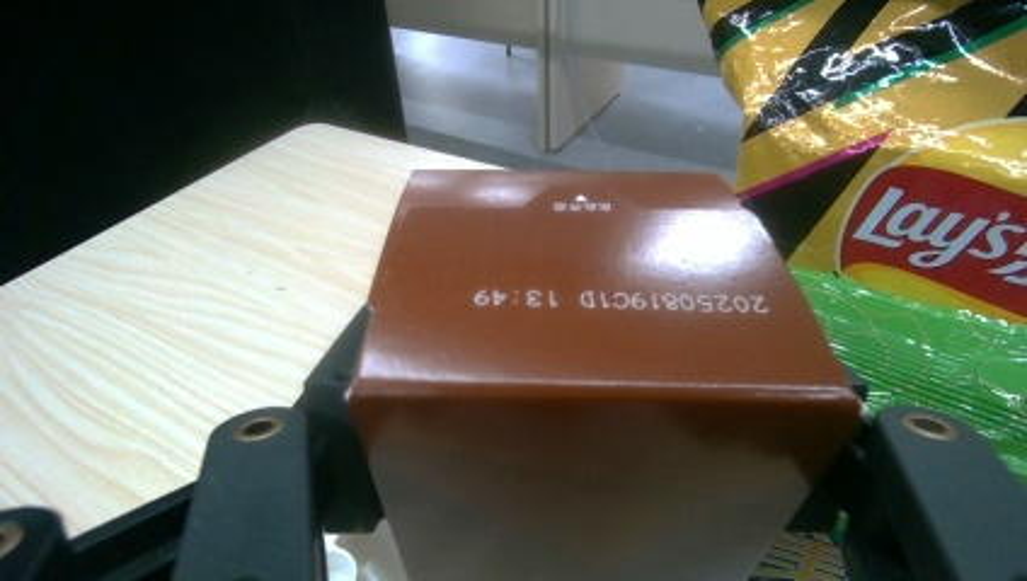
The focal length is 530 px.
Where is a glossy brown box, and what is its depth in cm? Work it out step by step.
Location: (604, 403)
Edges: (359, 376), (844, 376)
Span in the image = 844 − 359 = 485 px
Real span ≈ 6.0 cm
Depth = focal length × real span ÷ span in the image = 530 × 6.0 ÷ 485 = 6.6 cm
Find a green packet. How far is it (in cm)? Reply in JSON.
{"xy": [938, 359], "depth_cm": 11.5}
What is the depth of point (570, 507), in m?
0.076
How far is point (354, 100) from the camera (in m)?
1.336
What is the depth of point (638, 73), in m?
2.221
